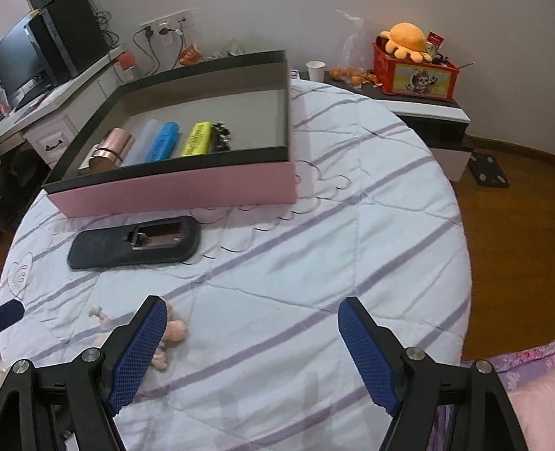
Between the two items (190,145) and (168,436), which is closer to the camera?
(168,436)

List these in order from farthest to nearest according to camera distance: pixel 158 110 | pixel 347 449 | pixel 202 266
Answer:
pixel 158 110 > pixel 202 266 > pixel 347 449

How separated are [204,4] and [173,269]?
3.787ft

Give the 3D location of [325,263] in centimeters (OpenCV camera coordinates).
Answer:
(3.5, 2.8, 19.2)

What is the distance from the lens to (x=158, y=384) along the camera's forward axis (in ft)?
0.488

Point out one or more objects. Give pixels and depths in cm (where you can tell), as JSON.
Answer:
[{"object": "monitor", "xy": [21, 55]}, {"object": "case", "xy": [134, 242], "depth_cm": 21.0}, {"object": "orange plush octopus", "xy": [408, 42], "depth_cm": 73.1}, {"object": "bed", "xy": [343, 238], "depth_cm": 20.3}, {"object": "pink pillow", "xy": [552, 403]}, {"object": "figurine", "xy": [169, 338]}]

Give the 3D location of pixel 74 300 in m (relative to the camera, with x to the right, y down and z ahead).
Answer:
(-0.188, 0.070, 0.192)

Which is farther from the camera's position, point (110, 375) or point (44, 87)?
point (44, 87)

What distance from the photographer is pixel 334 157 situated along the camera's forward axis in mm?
257

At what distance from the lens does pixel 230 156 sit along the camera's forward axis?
19.4 centimetres

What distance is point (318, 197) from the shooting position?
9.08 inches

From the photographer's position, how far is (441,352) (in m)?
0.142

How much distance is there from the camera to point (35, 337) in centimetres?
16.7

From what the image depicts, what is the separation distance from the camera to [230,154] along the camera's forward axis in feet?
0.636

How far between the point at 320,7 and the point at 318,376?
118.5cm

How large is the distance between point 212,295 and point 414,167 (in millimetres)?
220

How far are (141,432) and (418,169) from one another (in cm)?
32.3

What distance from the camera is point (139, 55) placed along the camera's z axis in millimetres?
970
